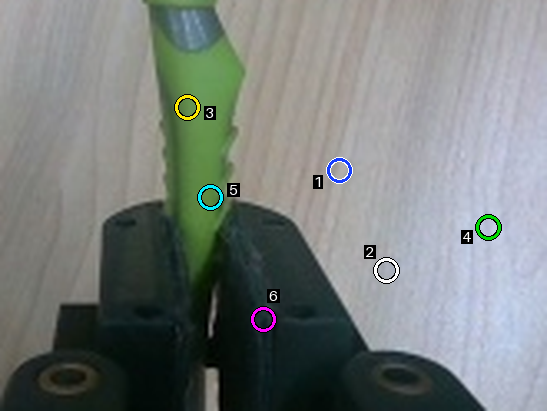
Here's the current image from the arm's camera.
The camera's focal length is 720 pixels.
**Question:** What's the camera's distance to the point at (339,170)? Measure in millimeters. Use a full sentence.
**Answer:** The depth of the point at (339,170) is 212 mm.

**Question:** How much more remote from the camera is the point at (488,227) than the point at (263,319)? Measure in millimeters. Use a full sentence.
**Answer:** The point at (488,227) is farther from the camera than the point at (263,319) by 129 mm.

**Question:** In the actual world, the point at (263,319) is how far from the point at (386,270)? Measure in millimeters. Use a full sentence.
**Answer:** The direct distance between the point at (263,319) and the point at (386,270) works out to 128 mm.

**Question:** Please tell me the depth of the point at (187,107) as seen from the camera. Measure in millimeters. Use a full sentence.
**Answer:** The point at (187,107) is at a depth of 93 mm.

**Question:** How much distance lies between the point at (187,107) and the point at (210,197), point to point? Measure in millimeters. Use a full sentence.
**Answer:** The segment joining the point at (187,107) and the point at (210,197) has a length of 13 mm.

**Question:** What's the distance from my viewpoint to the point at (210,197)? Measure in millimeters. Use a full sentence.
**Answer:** The camera sees the point at (210,197) at a depth of 98 mm.

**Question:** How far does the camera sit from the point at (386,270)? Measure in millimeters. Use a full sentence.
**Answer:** The estimated depth of the point at (386,270) from the camera is 205 mm.

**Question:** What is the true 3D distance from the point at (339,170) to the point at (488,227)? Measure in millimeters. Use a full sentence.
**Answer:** The straight-line distance between the point at (339,170) and the point at (488,227) is 42 mm.

